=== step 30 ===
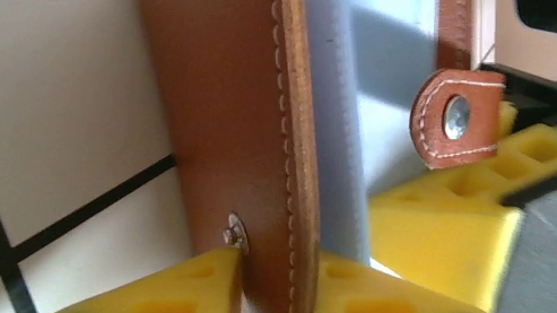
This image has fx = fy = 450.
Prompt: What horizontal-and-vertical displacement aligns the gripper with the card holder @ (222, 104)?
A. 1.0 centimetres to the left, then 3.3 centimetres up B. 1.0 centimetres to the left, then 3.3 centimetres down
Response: A

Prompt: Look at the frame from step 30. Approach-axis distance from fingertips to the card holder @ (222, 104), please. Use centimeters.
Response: 1.0 centimetres.

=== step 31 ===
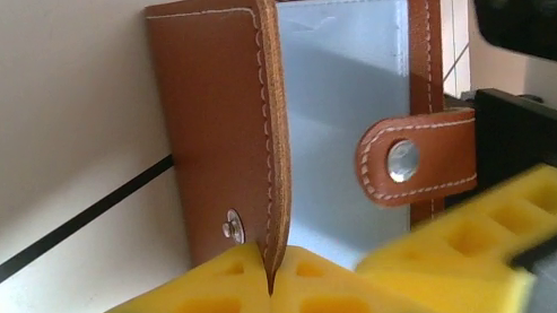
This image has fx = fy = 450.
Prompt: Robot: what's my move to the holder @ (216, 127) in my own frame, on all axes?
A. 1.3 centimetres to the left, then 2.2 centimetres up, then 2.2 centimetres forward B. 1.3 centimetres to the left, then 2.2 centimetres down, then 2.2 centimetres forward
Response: A

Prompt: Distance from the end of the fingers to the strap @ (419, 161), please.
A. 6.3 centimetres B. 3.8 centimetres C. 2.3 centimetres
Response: A

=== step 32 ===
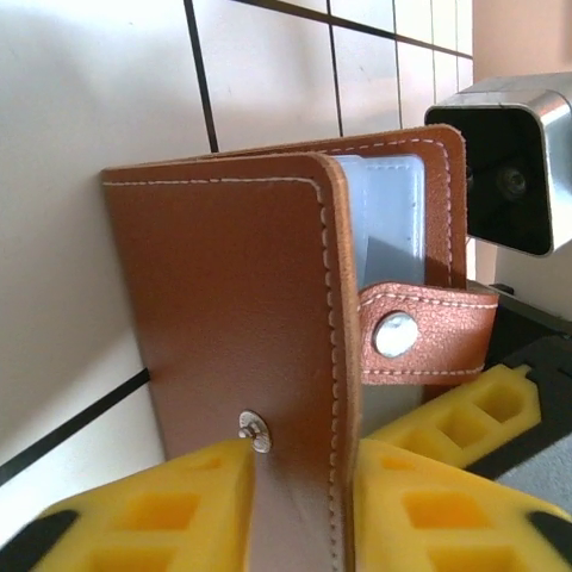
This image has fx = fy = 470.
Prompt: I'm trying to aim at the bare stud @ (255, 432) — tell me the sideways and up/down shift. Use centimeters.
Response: 0.9 centimetres to the left, then 0.5 centimetres up.

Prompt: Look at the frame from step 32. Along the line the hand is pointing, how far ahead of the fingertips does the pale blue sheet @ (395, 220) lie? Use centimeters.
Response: 2.1 centimetres.

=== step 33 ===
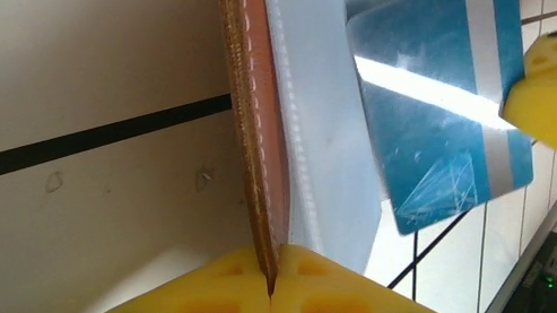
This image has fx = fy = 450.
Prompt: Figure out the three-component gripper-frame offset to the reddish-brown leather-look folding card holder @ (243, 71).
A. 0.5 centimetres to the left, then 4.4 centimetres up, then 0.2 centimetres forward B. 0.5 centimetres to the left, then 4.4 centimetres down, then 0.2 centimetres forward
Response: A

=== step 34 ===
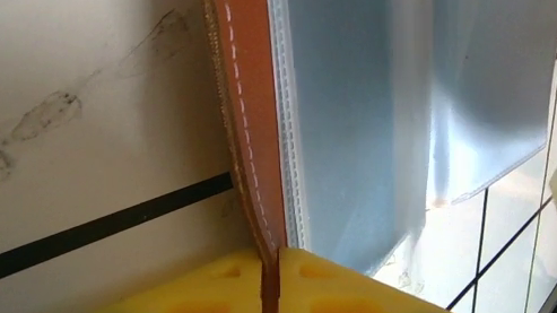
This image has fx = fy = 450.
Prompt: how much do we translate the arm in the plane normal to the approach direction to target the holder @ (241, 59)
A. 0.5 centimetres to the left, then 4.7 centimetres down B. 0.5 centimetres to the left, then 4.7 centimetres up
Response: B

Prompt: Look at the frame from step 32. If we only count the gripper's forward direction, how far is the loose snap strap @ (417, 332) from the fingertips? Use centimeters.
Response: 1.1 centimetres.

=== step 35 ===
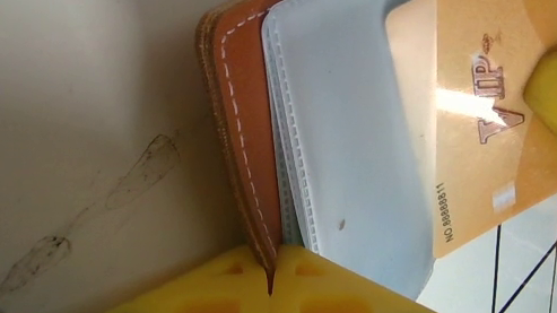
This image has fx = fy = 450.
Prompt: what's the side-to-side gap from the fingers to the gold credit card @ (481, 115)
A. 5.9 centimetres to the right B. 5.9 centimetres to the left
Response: A

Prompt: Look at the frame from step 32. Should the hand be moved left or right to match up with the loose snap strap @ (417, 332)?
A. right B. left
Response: A

